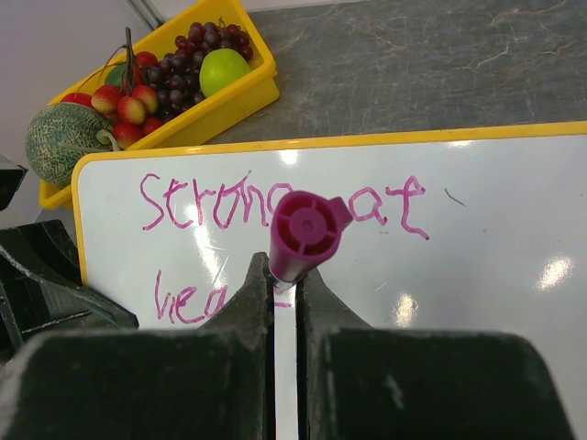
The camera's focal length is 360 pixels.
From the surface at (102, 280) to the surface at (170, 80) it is 327 millimeters.
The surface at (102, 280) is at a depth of 278 millimeters.
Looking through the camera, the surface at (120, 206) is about 259 millimeters away.
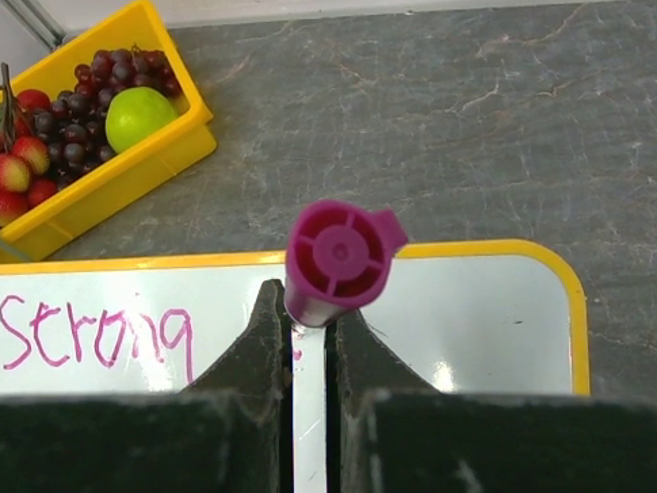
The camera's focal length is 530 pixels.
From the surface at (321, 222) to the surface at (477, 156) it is 390 millimeters.
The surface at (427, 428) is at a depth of 38 millimeters.
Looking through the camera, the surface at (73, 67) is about 621 millimeters away.
